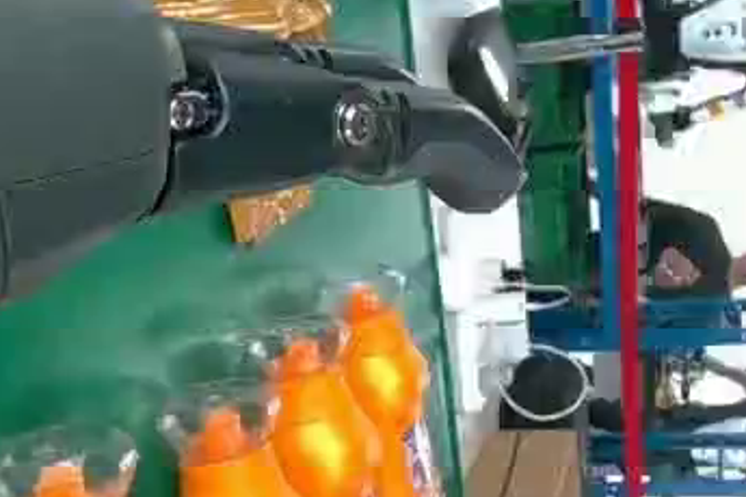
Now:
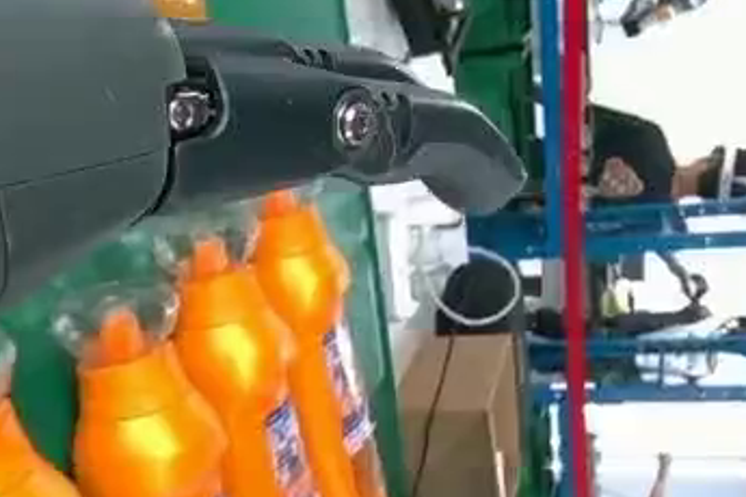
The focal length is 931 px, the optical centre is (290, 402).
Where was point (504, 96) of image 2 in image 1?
[561, 191]
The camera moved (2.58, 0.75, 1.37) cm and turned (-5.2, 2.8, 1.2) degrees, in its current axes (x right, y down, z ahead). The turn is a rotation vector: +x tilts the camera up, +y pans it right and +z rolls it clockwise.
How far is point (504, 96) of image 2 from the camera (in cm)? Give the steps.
Same point in image 1: (561, 191)
Lens distortion: small
With the camera's turn undone = (561, 191) rotated by (5.2, -2.8, -1.2) degrees = (513, 98)
Parallax in x = 513 − 504 = 9 px, too small to triangulate
Estimated depth ≈ 251.4 cm
